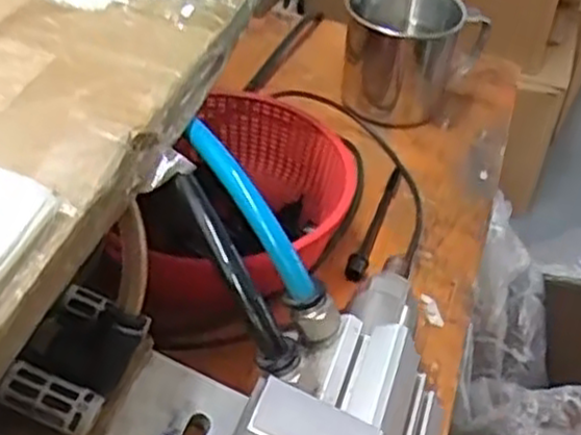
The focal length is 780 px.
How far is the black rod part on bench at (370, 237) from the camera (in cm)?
43.4
